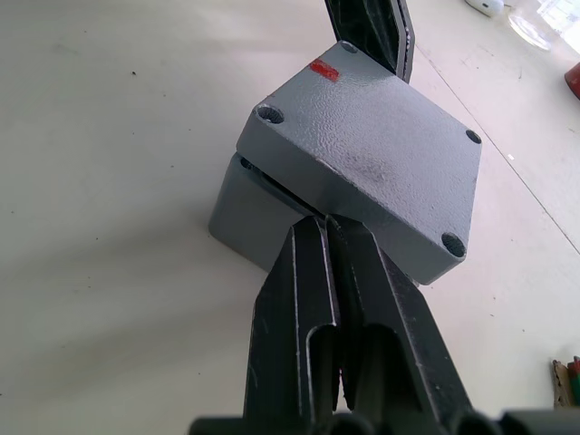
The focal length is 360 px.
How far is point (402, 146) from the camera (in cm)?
11.6
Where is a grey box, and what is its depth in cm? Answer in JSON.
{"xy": [347, 142], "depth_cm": 10.5}
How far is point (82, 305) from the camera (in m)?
0.113
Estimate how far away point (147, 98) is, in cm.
16.7
